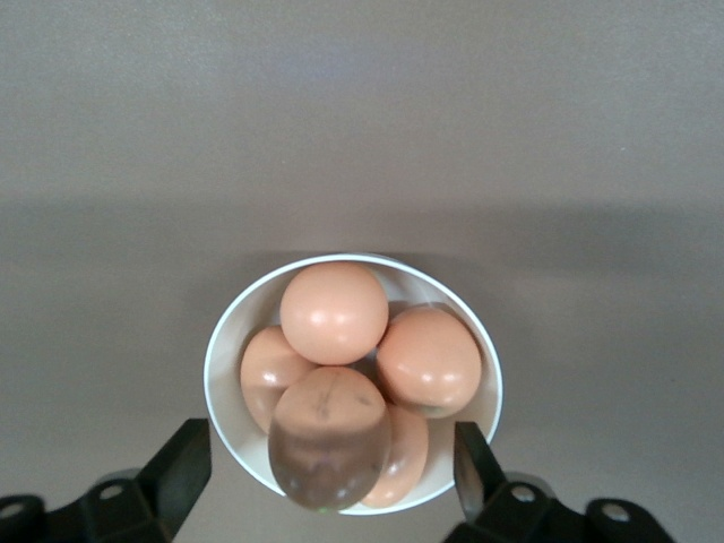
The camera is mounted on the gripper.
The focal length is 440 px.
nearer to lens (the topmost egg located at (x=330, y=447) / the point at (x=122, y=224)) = The topmost egg located at (x=330, y=447).
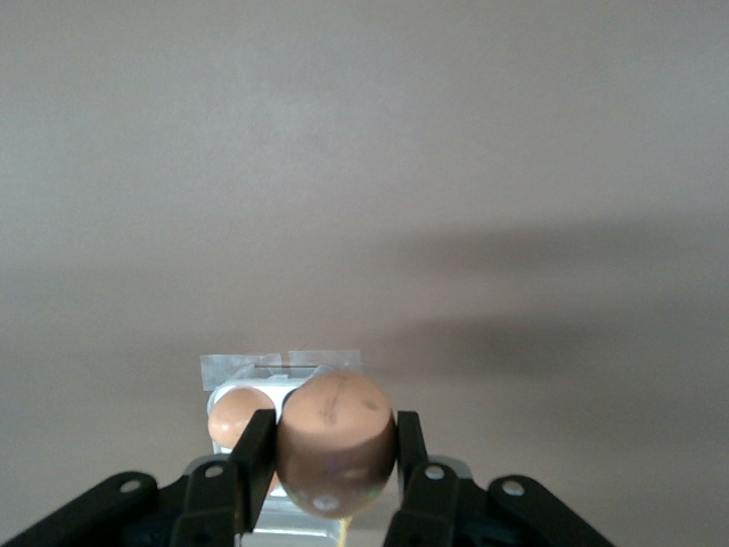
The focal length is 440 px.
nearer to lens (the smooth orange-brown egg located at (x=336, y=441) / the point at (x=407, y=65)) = The smooth orange-brown egg located at (x=336, y=441).
